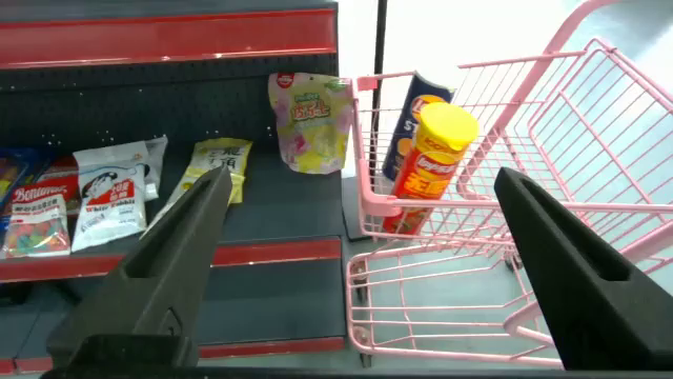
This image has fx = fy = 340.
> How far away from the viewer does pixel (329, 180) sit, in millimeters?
740 millimeters
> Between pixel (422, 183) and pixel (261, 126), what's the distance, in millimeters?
477 millimeters
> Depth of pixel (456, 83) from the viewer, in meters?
0.462 meters
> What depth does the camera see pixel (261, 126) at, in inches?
31.4 inches
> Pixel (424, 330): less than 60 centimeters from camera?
no
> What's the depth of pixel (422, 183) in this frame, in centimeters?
43.5 centimeters
